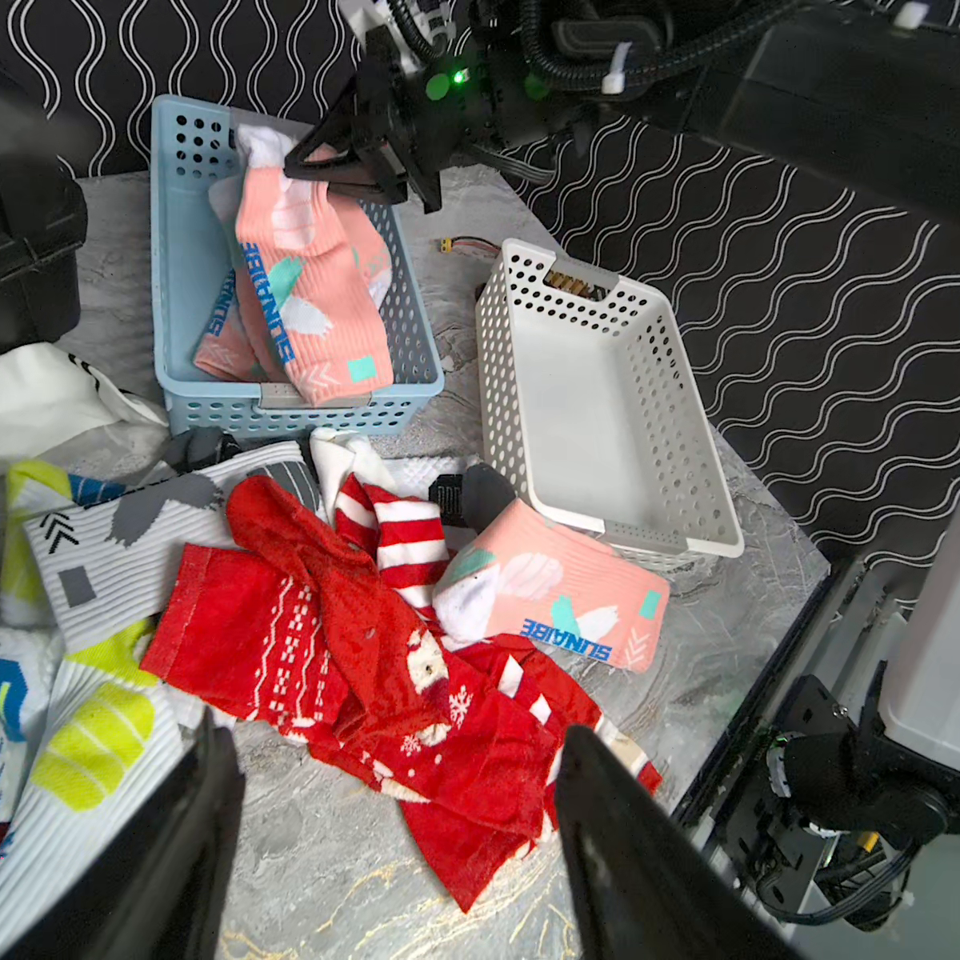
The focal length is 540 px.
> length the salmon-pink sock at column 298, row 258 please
Around 0.215 meters
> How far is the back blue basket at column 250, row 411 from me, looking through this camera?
Around 0.394 meters
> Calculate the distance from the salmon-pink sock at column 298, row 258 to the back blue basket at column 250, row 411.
Around 0.119 meters
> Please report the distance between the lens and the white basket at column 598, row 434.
Around 0.576 meters
